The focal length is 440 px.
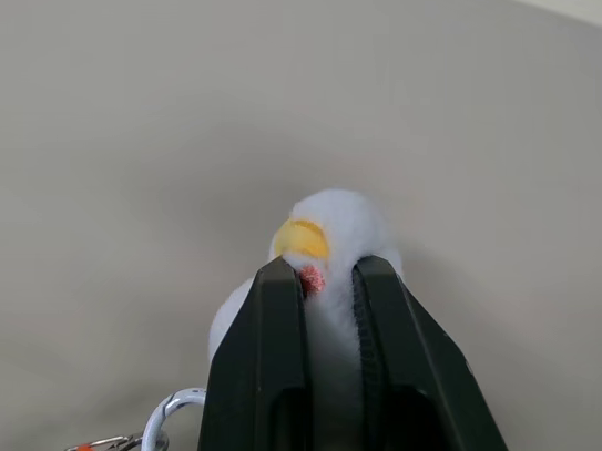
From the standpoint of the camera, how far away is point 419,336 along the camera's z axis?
66 millimetres

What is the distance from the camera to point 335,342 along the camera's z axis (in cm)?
7.4

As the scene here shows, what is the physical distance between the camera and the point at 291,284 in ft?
0.24

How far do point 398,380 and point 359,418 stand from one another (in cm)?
1.5

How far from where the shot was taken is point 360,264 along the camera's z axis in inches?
3.18

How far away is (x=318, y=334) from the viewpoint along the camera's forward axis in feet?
0.24

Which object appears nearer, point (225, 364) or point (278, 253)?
point (225, 364)

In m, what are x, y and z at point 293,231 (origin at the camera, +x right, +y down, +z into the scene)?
(-0.002, 0.001, 0.087)

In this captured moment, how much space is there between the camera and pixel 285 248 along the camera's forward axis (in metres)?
0.09

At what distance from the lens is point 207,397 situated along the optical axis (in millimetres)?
60

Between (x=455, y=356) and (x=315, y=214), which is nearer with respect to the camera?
(x=455, y=356)

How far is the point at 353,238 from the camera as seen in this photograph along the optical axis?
0.09 meters

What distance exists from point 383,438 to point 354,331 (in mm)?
18

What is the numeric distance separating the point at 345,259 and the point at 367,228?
1.0cm

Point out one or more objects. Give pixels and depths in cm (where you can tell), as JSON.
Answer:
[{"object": "small white fluffy charm", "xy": [333, 224], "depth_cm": 8.7}, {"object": "metal ring", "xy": [166, 422]}]

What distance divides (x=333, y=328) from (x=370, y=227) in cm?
2.4

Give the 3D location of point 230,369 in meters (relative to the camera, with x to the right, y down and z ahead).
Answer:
(-0.010, 0.021, 0.062)
